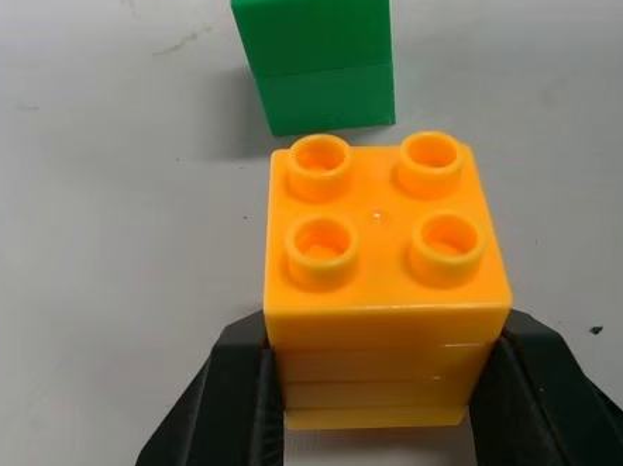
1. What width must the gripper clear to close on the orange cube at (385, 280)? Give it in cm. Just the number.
3.3
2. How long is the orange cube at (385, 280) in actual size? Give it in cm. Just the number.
4.7
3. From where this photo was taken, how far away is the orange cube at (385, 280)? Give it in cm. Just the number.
7.6
